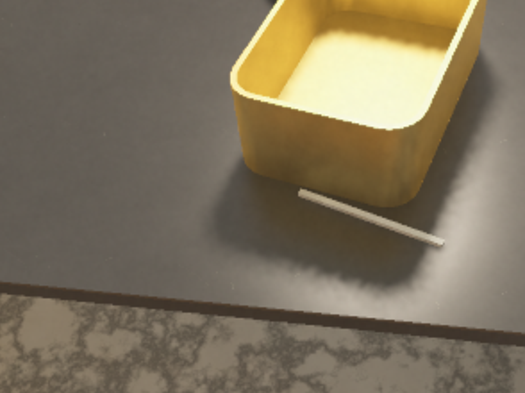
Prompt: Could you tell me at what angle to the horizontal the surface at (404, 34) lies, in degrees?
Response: 0

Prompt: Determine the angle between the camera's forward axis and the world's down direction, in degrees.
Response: 41

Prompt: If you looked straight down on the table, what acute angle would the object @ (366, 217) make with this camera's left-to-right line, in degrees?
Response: 30

